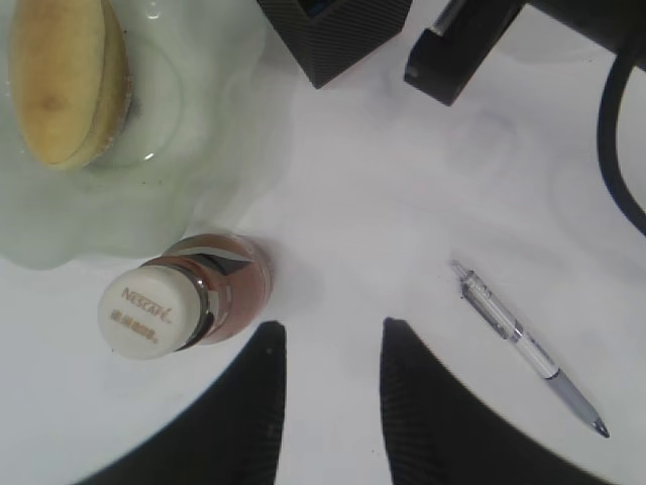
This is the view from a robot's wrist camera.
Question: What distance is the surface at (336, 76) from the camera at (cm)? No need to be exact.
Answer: Roughly 33 cm.

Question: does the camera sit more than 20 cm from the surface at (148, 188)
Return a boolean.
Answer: True

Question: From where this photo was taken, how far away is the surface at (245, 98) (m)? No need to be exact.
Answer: Around 0.30 m.

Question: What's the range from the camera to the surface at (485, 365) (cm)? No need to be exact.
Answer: Maybe 33 cm.

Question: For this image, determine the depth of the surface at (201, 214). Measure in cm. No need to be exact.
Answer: Looks like 33 cm.

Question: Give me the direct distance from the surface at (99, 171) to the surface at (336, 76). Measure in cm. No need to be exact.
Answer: Somewhere around 17 cm.

